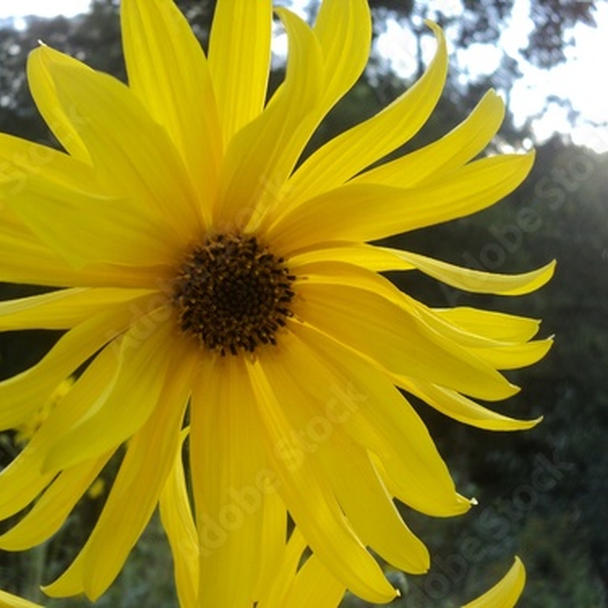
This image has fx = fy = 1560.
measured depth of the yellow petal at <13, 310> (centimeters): 22
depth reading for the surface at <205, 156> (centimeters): 22
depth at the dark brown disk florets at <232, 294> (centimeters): 24
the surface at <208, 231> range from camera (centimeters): 23
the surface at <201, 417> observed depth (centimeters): 23
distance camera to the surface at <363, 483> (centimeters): 22
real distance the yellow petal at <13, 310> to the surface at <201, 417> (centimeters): 3
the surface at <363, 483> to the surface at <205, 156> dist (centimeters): 5
